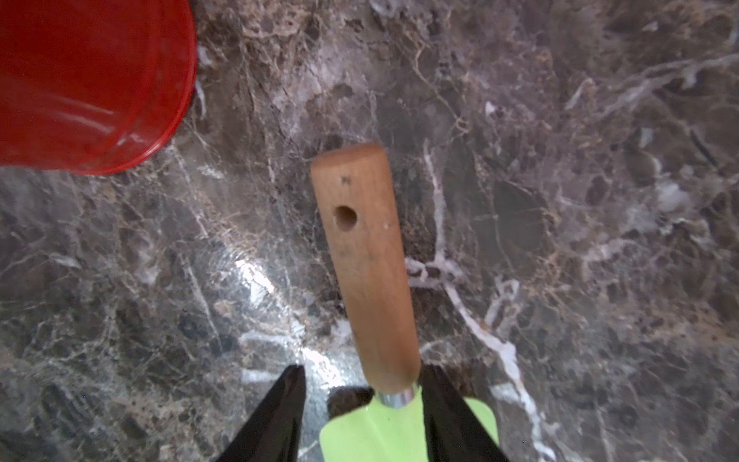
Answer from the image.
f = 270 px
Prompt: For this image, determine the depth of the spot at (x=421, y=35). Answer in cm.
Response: 10.0 centimetres

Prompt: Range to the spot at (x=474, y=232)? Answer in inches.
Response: 4.3 inches

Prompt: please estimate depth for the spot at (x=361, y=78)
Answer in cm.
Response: 10.2 centimetres

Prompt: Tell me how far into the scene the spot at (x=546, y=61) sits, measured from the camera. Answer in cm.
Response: 10.1 centimetres

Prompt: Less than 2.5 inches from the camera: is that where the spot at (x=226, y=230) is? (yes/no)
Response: no

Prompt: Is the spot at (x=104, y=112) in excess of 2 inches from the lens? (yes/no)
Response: yes

